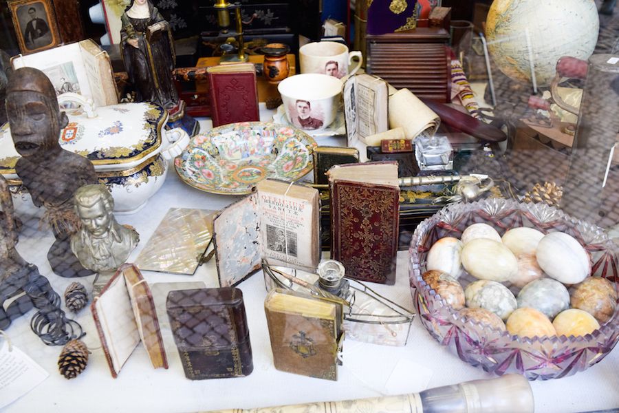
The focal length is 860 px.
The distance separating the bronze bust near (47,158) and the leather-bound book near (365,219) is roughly 380 millimeters.
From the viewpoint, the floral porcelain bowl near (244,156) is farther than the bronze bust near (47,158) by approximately 273 millimeters.
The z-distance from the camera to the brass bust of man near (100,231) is 975 millimeters.
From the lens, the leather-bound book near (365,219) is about 1018 millimeters away.
